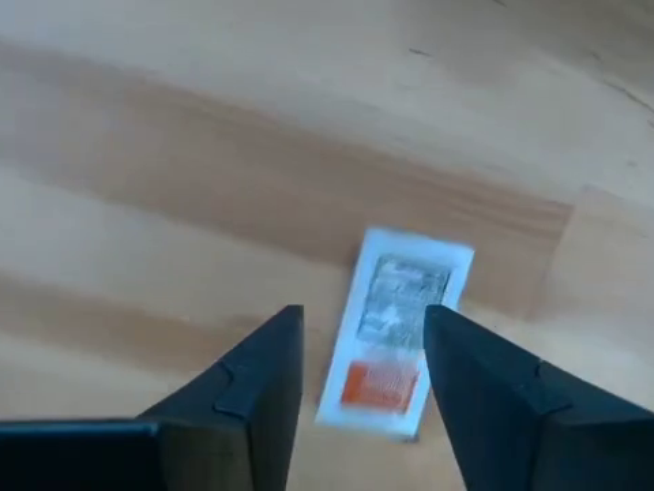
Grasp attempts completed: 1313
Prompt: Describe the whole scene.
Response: A small, flat rectangular item with a white border, a grey patch and an orange patch lies on a light wooden surface with darker brown bands. Two dark gripper fingers reach in from the bottom of the view, on either side of the item's lower part.

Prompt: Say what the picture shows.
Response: The picture shows a dark two-fingered gripper over a small white, grey and orange rectangular item on a wooden surface.

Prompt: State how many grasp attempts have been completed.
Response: 1313 grasp attempts

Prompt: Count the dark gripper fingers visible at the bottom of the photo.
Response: Two gripper fingers.

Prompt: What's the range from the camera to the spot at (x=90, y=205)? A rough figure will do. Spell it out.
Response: Twelve centimetres.

